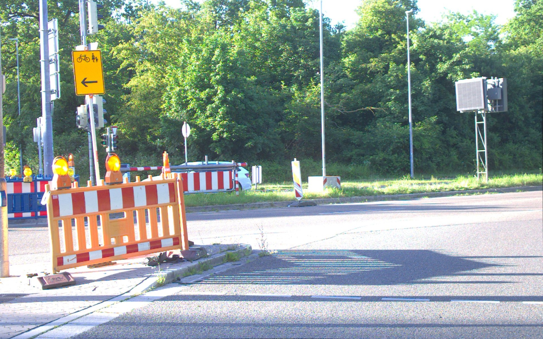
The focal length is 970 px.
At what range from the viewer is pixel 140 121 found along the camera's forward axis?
199ft

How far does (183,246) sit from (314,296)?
9.37 feet

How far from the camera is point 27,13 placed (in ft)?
241

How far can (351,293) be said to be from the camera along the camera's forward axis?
10485mm

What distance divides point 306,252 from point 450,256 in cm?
211

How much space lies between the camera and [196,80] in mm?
55989

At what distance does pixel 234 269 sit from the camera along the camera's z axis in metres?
12.5

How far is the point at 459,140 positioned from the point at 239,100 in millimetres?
16748

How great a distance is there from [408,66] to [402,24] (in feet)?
19.2

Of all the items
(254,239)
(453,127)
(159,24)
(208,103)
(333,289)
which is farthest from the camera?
(453,127)

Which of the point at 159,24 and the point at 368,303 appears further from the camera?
the point at 159,24

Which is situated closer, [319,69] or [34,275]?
[34,275]

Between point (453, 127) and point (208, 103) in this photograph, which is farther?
point (453, 127)

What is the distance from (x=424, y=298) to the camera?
999 centimetres

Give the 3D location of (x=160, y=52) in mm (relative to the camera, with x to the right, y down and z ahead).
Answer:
(-7047, -7282, 62676)

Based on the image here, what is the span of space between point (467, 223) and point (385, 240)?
3826mm

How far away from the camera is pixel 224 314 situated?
907 cm

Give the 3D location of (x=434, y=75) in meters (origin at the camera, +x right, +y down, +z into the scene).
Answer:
(11.27, -6.12, 66.07)

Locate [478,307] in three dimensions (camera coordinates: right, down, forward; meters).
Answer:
(2.04, 1.38, 9.51)

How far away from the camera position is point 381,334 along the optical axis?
8096mm

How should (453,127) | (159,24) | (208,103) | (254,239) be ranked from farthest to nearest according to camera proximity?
(453,127)
(159,24)
(208,103)
(254,239)

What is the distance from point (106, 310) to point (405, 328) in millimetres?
2844

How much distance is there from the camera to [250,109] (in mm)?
55783
